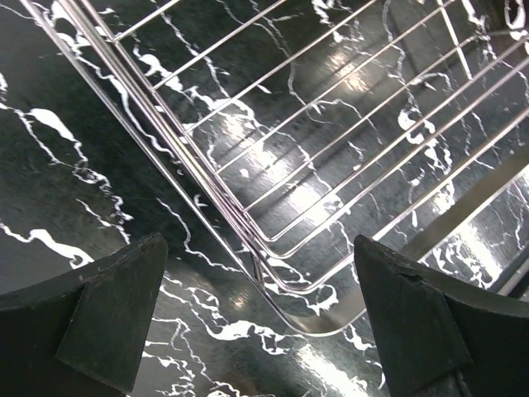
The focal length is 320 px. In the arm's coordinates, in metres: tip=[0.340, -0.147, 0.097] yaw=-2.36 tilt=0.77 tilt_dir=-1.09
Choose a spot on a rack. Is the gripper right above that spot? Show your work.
Rack: at (265, 244)
Going straight down, the gripper lands at: (229, 212)
Error right in the image: about 0.028 m
Error up in the image: about -0.026 m
Image right, in the arm's axes = (cos(yaw), sin(yaw)) = (cos(-2.36), sin(-2.36)) = (-0.710, -0.704)
Image up, in the arm's axes = (-sin(yaw), cos(yaw)) = (0.704, -0.710)
Move = error right * image right + error up * image up = 0.028 * (-0.710, -0.704) + (-0.026) * (0.704, -0.710) = (-0.038, -0.001) m
New position = tip + move = (0.340, -0.147) + (-0.038, -0.001) = (0.302, -0.148) m
Length of the move = sqrt((-0.038)^2 + (-0.001)^2) = 0.038 m
Lined up (within 0.02 m)? 0.038 >= 0.02, so no
